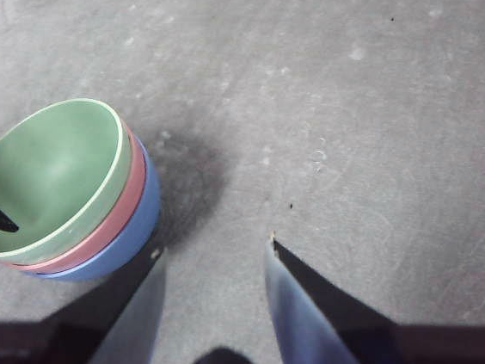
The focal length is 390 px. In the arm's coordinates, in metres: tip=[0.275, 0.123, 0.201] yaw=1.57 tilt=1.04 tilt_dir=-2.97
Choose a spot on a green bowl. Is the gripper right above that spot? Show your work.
Green bowl: at (56, 172)
Spot straight below the gripper: (290, 362)
Offset right in the picture ≈ -0.202 m
Offset up in the picture ≈ 0.170 m
Picture right, in the arm's axes = (cos(yaw), sin(yaw)) = (cos(1.57), sin(1.57)) = (0.001, 1.000)
Picture up, in the arm's axes = (-sin(yaw), cos(yaw)) = (-1.000, 0.001)
Move = offset right × picture right + offset up × picture up = -0.202 × (0.001, 1.000) + 0.170 × (-1.000, 0.001) = (-0.170, -0.202) m
Target = tip + move = (0.275, 0.123) + (-0.170, -0.202) = (0.105, -0.079) m
Distance to move = √((-0.170)² + (-0.202)²) = 0.264 m
Lined up (within 0.02 m)? 0.264 ≥ 0.02, so no
